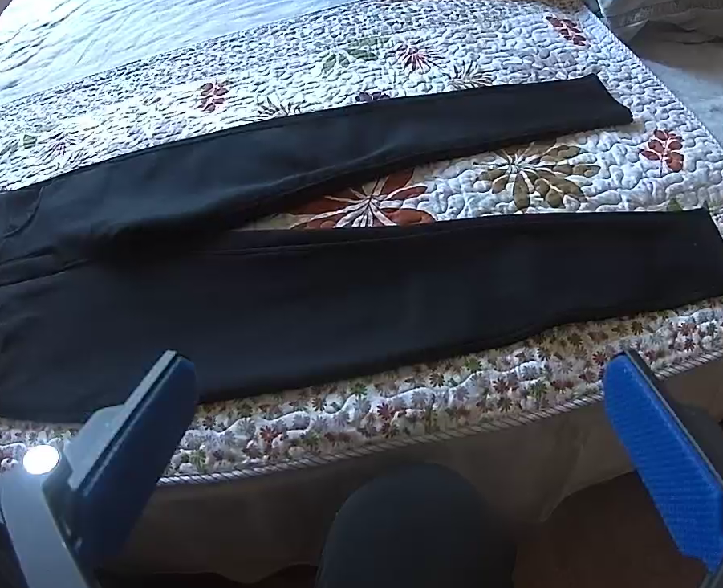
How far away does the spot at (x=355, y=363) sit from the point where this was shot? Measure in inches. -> 16.5 in
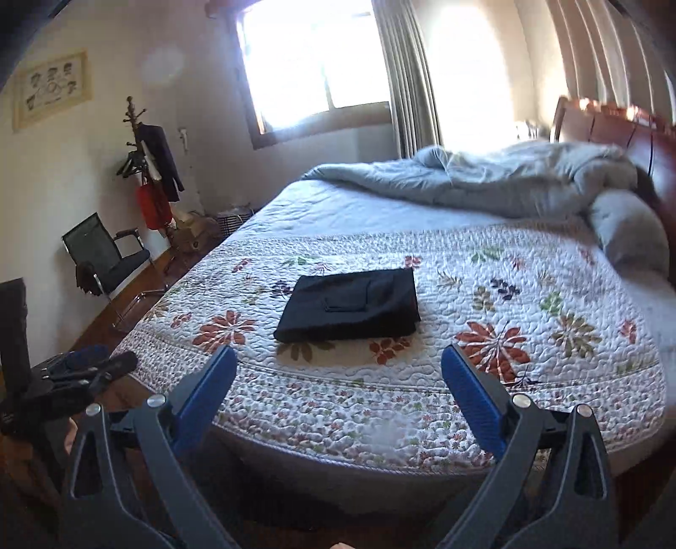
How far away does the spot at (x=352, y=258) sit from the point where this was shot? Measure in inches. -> 32.6 in
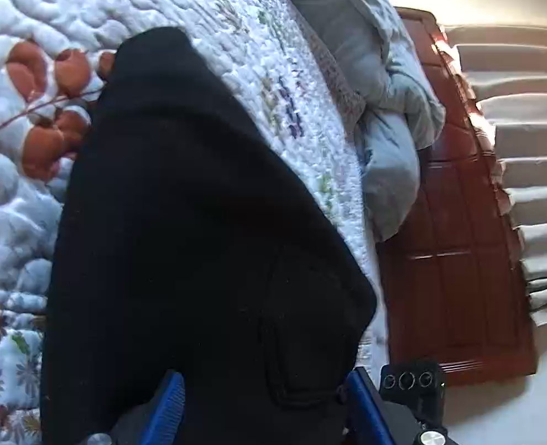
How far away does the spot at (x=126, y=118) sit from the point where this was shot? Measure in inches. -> 4.5 in
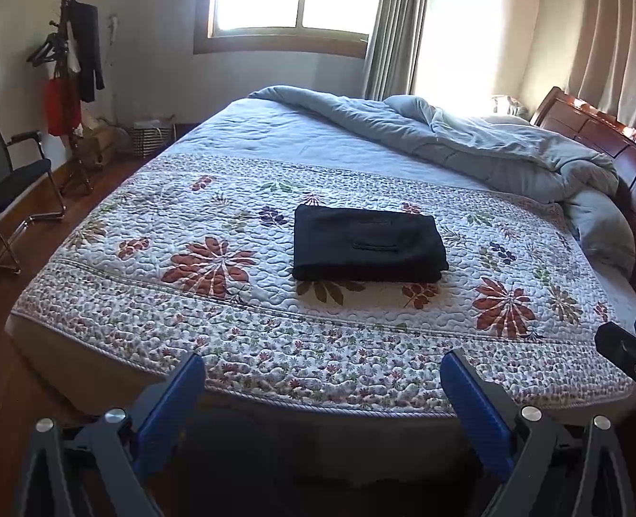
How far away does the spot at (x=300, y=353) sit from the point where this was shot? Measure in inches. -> 16.7 in
